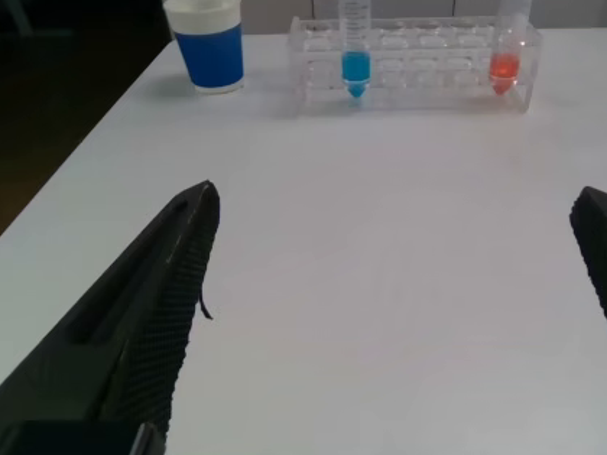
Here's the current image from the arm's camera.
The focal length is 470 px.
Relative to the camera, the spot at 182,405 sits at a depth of 25.0 cm.
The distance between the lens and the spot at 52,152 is 201.0 cm.
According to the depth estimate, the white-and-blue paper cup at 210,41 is 48.3 cm from the camera.
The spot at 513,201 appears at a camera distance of 34.4 cm.
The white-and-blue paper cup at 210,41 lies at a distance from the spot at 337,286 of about 31.5 cm.
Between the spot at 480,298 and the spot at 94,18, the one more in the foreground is the spot at 480,298.
